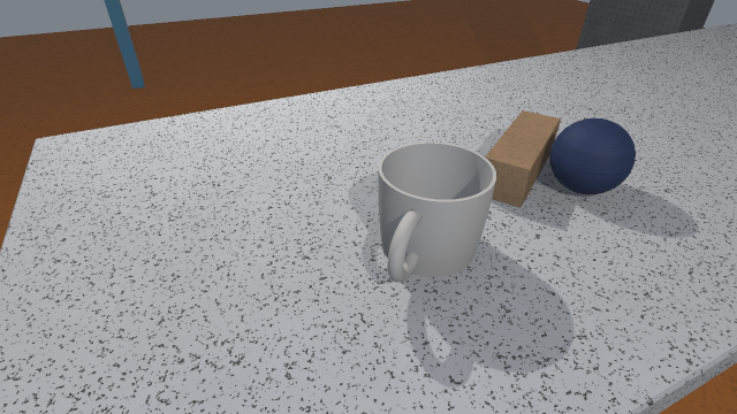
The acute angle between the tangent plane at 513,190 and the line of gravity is 0°.
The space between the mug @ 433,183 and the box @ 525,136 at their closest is 1.8 in.
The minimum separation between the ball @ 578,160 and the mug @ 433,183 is 3.8 in.
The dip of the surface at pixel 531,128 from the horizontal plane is 0°.
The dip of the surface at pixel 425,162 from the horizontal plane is 89°.
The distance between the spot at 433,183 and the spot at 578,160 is 4.9 in.
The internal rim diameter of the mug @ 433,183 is 2.9 in.
